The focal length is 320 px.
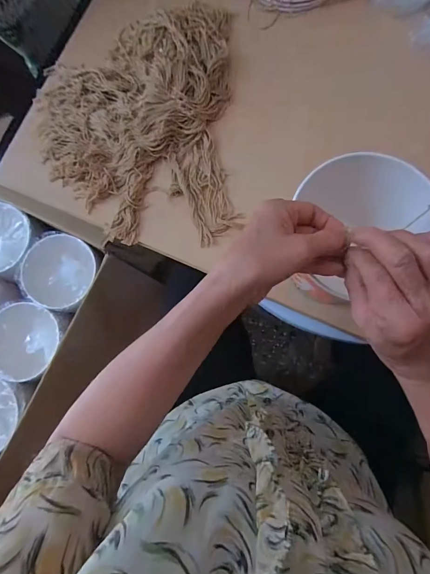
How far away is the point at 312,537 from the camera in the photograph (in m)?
0.21

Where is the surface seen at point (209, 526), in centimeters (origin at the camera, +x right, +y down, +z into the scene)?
(-0.4, 15.5, 20.1)

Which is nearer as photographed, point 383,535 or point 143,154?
point 383,535

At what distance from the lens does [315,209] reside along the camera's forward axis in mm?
308

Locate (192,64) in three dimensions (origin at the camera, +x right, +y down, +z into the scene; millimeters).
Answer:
(-34, -338, 495)

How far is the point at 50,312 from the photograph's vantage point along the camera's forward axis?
0.68 m

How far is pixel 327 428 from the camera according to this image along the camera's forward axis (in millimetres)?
412

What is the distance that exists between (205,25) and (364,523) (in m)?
0.66

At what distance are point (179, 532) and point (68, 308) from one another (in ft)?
1.92

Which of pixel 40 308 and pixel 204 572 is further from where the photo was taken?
pixel 40 308

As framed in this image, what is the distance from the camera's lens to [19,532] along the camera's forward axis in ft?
0.67

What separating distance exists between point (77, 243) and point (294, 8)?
0.60m

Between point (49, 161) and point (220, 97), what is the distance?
29.2 cm

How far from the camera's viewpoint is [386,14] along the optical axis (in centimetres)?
52.3

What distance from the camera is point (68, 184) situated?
0.51 m

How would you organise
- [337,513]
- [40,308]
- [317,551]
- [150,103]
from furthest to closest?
[40,308] → [150,103] → [337,513] → [317,551]

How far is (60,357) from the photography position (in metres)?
0.66

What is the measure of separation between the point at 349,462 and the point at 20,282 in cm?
71.1

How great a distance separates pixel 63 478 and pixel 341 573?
208 mm

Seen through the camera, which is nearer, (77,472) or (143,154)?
(77,472)

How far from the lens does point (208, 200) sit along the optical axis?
483mm

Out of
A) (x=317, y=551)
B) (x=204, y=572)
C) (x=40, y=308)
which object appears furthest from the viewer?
(x=40, y=308)

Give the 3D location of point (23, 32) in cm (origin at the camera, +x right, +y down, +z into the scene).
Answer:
(-47.5, -62.9, 80.5)
